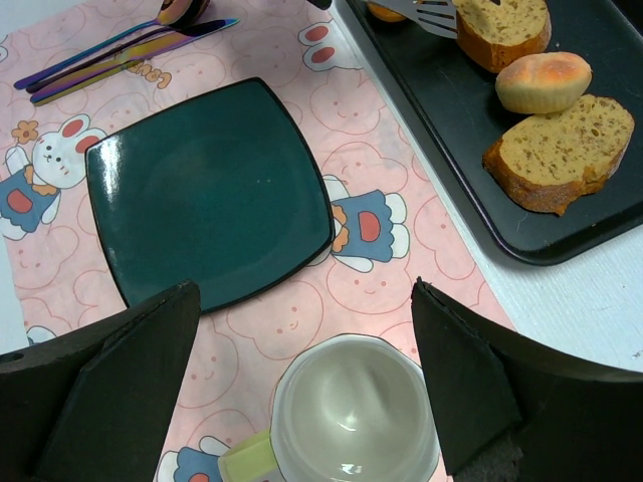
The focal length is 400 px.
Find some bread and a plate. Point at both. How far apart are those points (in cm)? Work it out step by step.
Bread: pixel (553, 160), depth ≈ 30.5 cm
Plate: pixel (208, 196), depth ≈ 33.1 cm
Difference in the image plane ≈ 27.8 cm
Depth difference = 33.1 − 30.5 = 2.6 cm
Total distance = √(difference in the image plane² + depth difference²) = √(27.8² + 2.6²) = 27.9 cm
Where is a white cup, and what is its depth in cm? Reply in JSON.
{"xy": [354, 419], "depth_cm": 27.4}
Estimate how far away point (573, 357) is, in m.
0.081
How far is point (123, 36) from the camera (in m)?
0.395
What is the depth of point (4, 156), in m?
0.372
